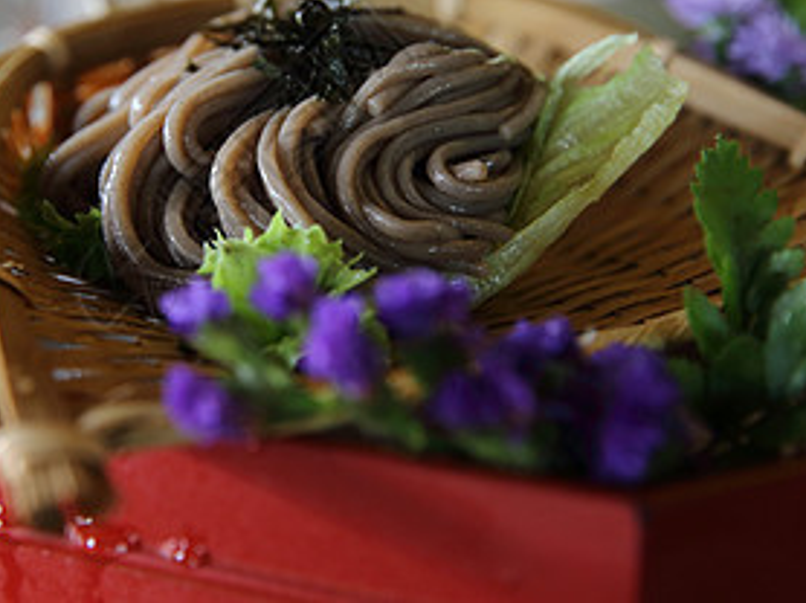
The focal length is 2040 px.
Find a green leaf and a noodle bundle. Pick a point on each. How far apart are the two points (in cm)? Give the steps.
Green leaf: at (584, 149), depth ≈ 40.2 cm
Noodle bundle: at (302, 143), depth ≈ 38.8 cm
Offset across the image ≈ 5.6 cm
Depth offset = 40.2 − 38.8 = 1.4 cm
Total distance = √(offset across the image² + depth offset²) = √(5.6² + 1.4²) = 5.8 cm
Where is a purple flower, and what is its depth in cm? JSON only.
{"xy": [755, 36], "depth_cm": 48.0}
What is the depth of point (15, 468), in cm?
30.1
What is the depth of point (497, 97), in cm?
39.9
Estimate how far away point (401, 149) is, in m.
0.39
